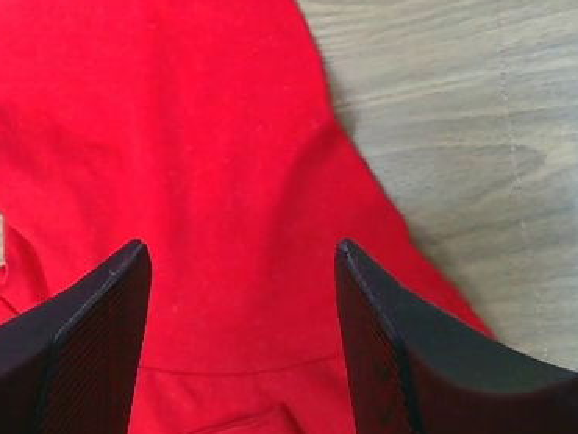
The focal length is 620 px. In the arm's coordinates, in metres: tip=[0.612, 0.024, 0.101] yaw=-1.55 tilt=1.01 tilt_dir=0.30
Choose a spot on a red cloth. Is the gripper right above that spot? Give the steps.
Red cloth: at (142, 91)
Going straight down, the gripper lands at: (334, 241)
Error right in the picture ≈ -0.079 m
Error up in the picture ≈ 0.061 m
Picture right, in the arm's axes = (cos(yaw), sin(yaw)) = (cos(-1.55), sin(-1.55)) = (0.021, -1.000)
Picture up, in the arm's axes = (-sin(yaw), cos(yaw)) = (1.000, 0.021)
Move = error right × picture right + error up × picture up = -0.079 × (0.021, -1.000) + 0.061 × (1.000, 0.021) = (0.059, 0.080) m
Target = tip + move = (0.612, 0.024) + (0.059, 0.080) = (0.671, 0.104) m
Length of the move = √(0.059² + 0.080²) = 0.099 m
Lined up (within 0.02 m)? 0.099 ≥ 0.02, so no
